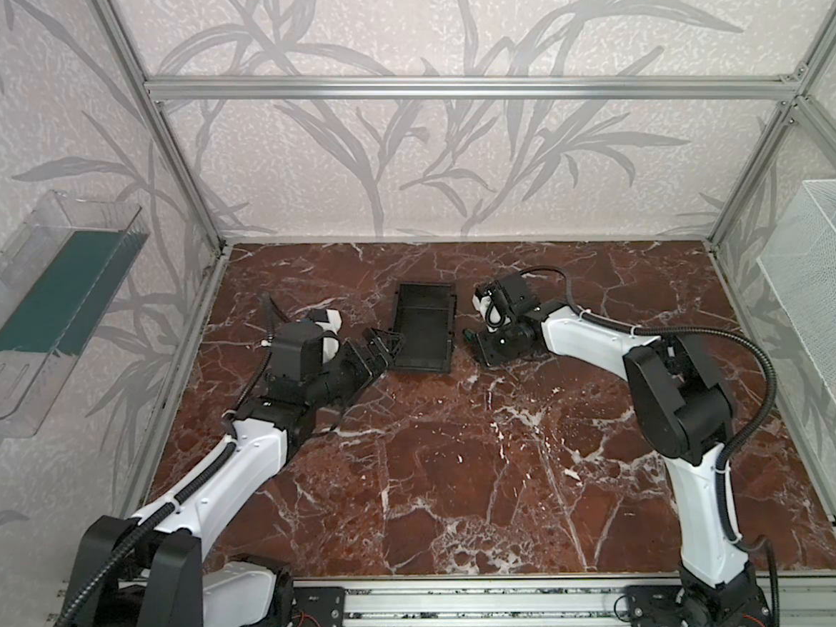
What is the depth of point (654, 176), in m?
1.16
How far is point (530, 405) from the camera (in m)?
0.97
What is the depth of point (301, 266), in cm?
119.0
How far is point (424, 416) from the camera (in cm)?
95.8
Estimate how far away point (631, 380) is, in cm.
58.8
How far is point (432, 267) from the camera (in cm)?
119.1
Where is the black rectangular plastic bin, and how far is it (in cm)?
(400, 348), 80.4 cm
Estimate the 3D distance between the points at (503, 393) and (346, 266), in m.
0.47
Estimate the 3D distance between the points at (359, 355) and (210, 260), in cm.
69.7
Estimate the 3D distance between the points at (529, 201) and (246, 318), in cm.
66.9
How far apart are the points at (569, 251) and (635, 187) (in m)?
0.20
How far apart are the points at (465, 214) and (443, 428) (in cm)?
51.5
